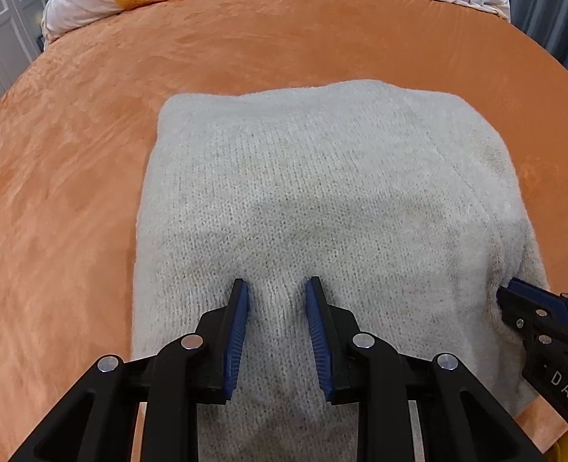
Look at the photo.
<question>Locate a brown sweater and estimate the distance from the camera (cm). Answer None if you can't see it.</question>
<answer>None</answer>
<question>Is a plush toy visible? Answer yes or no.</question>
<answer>no</answer>
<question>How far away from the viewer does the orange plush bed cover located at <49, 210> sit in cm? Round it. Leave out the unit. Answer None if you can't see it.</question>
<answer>20</answer>
